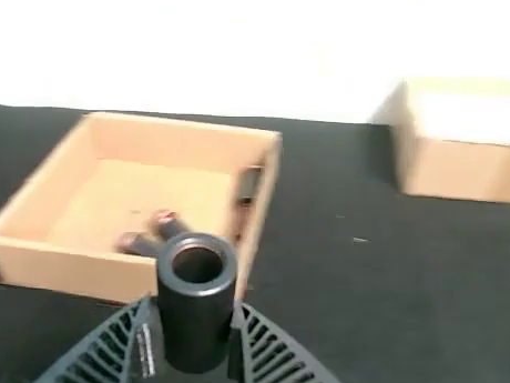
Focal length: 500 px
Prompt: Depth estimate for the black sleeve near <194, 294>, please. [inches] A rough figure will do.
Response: 4 inches.

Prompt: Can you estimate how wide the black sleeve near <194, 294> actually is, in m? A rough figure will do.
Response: 0.02 meters.

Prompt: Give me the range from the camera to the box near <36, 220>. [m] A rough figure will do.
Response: 0.34 meters.

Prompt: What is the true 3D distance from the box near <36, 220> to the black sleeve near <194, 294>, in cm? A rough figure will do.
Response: 27 centimeters.

